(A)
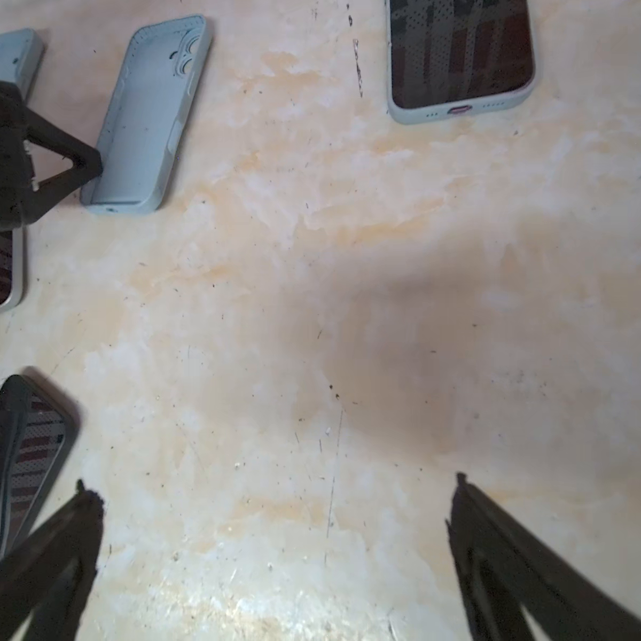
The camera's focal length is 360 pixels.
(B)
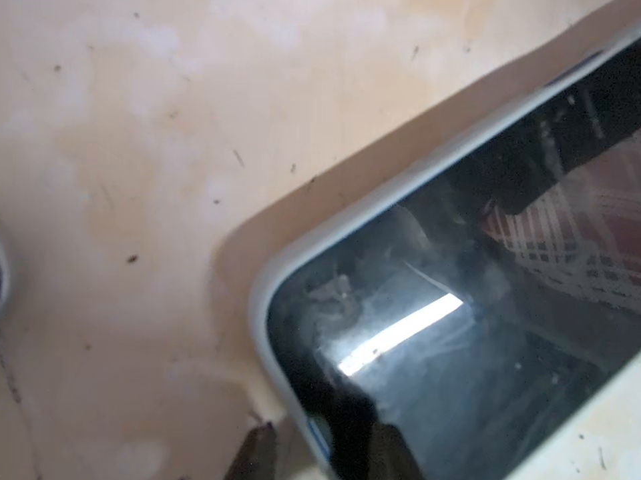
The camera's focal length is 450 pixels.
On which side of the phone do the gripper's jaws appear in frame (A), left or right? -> left
